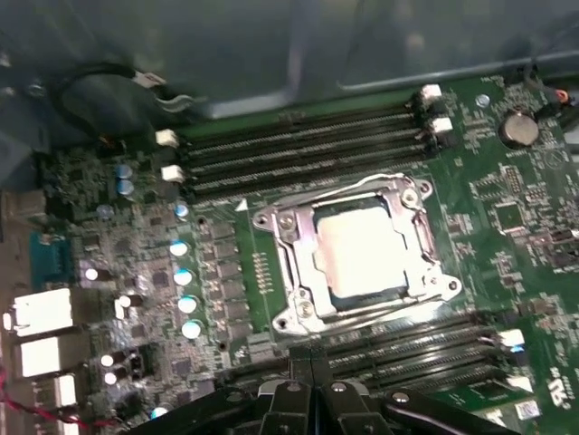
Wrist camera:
| point-to-point distance the surface at (387, 237)–the surface at (565, 180) | 12 centimeters |
| the surface at (398, 138) distance from lens | 21 centimeters |
| the surface at (398, 138) → the surface at (492, 21) length | 7 centimeters |
| the surface at (550, 383) camera distance | 19 centimeters |
| the surface at (565, 180) depth estimate | 21 centimeters |
| the surface at (59, 236) distance from lens | 19 centimeters |
